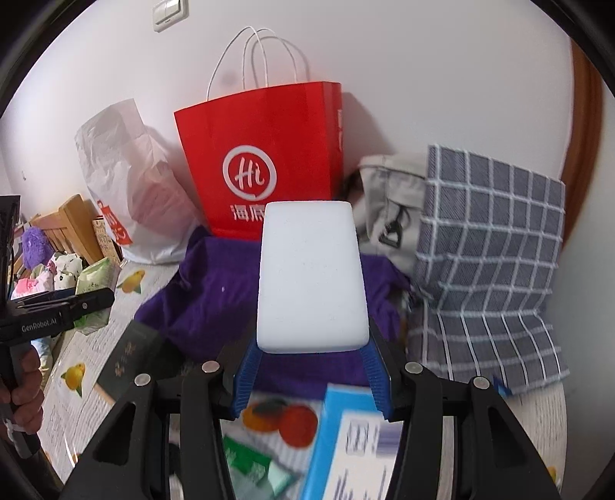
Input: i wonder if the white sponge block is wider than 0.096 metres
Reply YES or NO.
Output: NO.
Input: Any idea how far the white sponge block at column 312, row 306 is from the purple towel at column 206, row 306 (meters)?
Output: 0.286 metres.
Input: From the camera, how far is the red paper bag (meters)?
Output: 0.279 metres.
